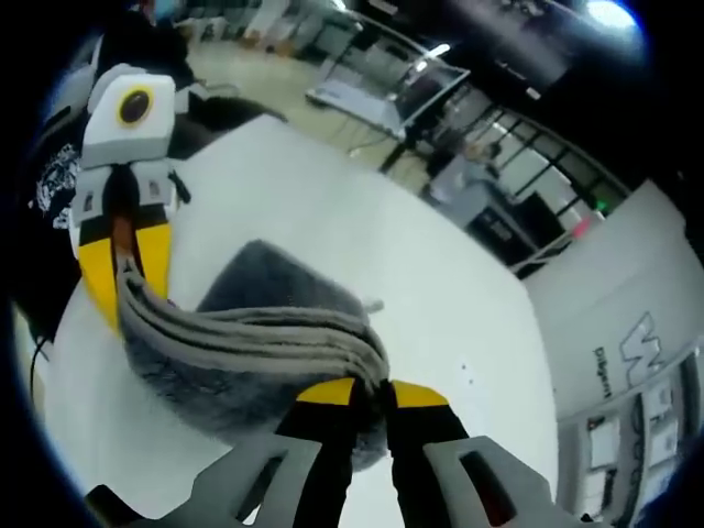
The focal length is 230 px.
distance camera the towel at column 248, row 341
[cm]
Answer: Approximately 10.6 centimeters
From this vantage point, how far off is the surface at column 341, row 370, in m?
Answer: Approximately 0.111 meters
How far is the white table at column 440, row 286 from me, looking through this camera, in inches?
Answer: Approximately 18.8 inches
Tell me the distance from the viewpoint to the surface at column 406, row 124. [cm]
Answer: Approximately 52.6 centimeters
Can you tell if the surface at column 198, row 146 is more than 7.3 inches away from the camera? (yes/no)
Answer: Yes
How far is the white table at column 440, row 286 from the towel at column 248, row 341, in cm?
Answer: Approximately 43.1 centimeters
